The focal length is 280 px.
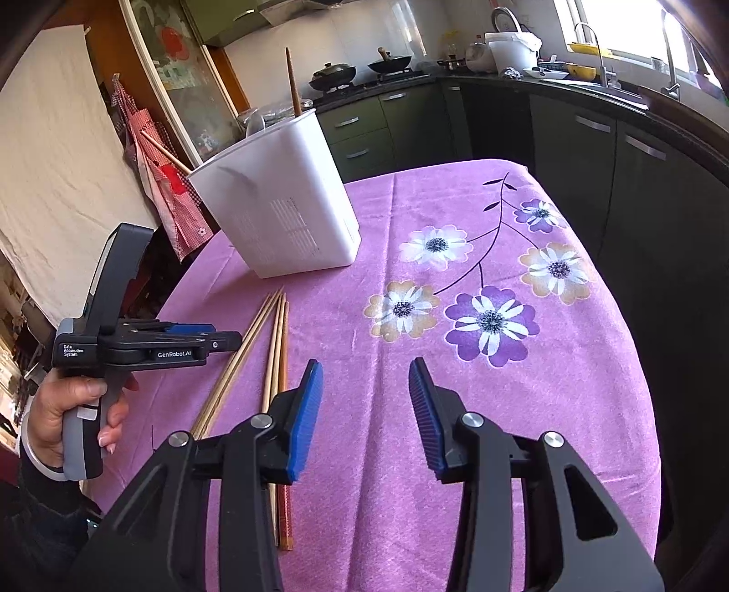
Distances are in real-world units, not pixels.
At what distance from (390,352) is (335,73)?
6.058ft

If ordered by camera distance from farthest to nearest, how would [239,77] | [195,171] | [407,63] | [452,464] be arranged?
[239,77] → [407,63] → [195,171] → [452,464]

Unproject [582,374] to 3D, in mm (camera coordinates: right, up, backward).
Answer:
(146, -49, -139)

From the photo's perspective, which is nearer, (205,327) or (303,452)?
(303,452)

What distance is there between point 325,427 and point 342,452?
23mm

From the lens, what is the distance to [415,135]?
152.8 centimetres

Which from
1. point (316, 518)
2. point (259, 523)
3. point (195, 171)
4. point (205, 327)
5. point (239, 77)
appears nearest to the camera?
point (259, 523)

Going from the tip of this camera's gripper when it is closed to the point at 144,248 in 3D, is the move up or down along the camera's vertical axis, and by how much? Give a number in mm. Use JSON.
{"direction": "up", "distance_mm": 74}

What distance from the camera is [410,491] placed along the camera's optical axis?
13.3 cm

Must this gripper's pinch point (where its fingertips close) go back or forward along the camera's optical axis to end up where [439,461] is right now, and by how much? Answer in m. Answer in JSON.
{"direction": "back", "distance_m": 0.062}

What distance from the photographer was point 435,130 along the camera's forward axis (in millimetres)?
1503

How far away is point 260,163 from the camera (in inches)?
8.22

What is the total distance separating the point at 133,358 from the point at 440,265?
26.0cm

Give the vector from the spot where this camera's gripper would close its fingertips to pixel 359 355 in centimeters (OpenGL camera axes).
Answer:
(-0.3, -0.6, -8.3)

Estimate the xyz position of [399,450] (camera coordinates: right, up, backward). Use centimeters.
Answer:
(2.3, -9.2, -15.3)

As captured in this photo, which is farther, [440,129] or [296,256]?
[440,129]

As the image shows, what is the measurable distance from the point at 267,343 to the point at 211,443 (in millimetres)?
190

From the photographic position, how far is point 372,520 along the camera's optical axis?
0.125 meters

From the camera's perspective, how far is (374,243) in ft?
1.007

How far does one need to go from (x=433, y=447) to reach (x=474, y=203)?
302 mm

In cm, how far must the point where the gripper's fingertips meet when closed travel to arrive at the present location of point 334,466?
7.8

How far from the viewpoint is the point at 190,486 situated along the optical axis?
0.053 m

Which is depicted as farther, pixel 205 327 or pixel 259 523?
pixel 205 327

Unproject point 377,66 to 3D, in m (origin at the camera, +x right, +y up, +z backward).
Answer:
(0.100, 1.533, -1.364)

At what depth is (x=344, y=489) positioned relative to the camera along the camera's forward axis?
0.145 meters

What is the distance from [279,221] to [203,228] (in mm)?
1139

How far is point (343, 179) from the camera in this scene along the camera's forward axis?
1717mm
